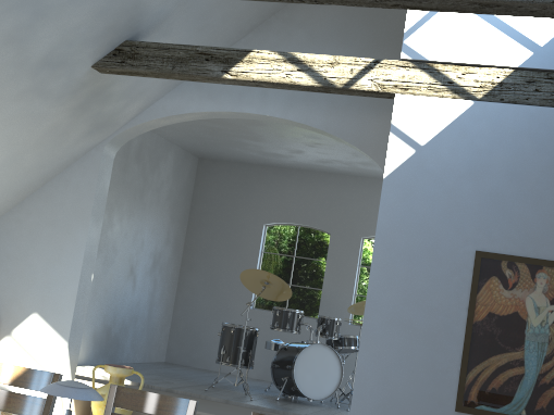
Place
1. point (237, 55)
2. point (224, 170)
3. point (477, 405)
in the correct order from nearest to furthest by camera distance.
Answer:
1. point (477, 405)
2. point (237, 55)
3. point (224, 170)

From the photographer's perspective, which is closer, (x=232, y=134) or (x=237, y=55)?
(x=237, y=55)

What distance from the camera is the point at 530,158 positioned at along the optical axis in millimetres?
6393

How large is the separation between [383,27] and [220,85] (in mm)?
1484

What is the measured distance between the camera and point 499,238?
6.37 m

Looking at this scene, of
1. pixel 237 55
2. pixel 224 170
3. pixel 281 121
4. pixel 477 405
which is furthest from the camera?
pixel 224 170

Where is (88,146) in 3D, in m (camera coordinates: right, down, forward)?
(-1.67, -0.55, 8.51)

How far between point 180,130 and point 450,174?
19.0 feet

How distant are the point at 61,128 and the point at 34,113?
498 millimetres

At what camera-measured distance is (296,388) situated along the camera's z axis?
1061 cm

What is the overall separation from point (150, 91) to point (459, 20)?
9.42ft

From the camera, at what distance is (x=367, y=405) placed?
21.1ft

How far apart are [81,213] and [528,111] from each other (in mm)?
4067

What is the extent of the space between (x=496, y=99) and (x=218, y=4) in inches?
94.6

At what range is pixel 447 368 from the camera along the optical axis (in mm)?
6340

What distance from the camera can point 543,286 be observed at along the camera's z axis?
6.26m

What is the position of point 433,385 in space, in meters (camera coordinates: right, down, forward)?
(1.01, 1.15, 6.35)

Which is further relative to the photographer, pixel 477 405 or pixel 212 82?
pixel 212 82

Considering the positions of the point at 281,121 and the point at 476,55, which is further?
the point at 281,121

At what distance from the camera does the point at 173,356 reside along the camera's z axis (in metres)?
13.6

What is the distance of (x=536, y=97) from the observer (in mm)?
6455

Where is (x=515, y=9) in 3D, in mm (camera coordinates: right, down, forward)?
(1141, -953, 4655)

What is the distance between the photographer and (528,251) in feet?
20.7
